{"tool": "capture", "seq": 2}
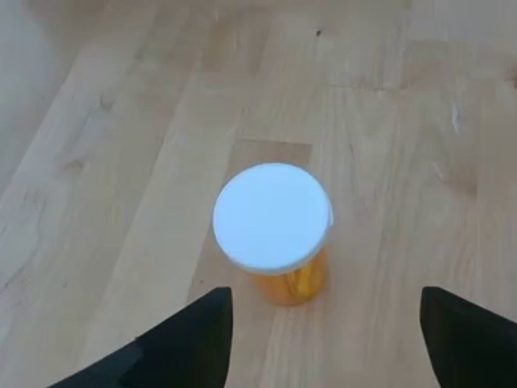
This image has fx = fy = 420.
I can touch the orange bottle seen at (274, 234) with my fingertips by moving 0.7 inches left, 0.1 inches up and 1.9 inches forward.
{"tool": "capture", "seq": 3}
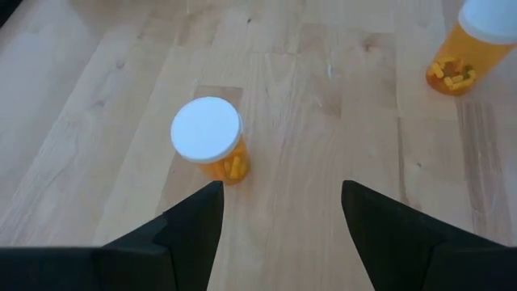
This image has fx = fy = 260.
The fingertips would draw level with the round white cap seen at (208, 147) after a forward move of 2.0 inches.
